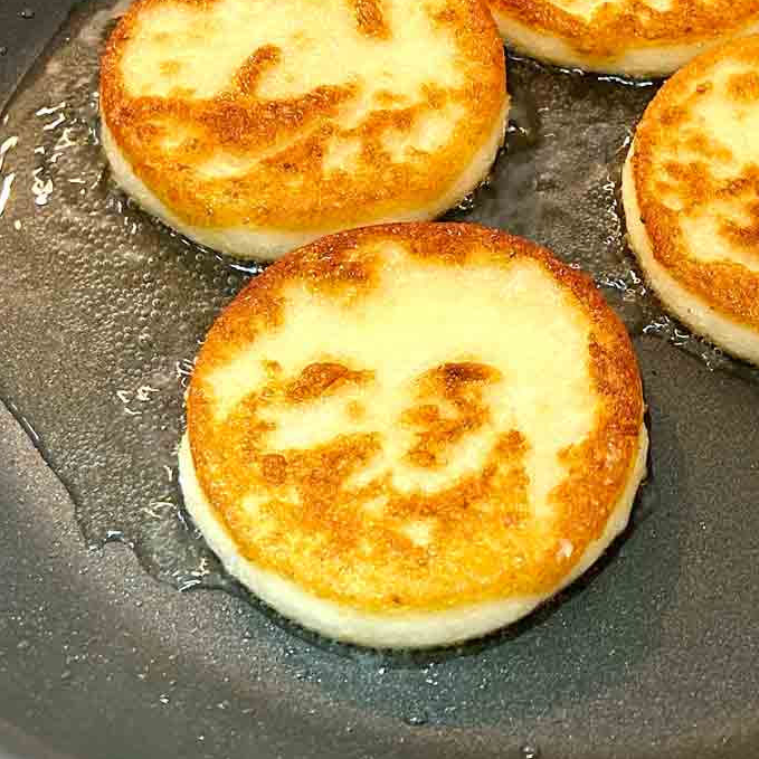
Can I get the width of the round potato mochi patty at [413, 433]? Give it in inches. 2.8
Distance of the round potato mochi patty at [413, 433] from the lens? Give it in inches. 15.8
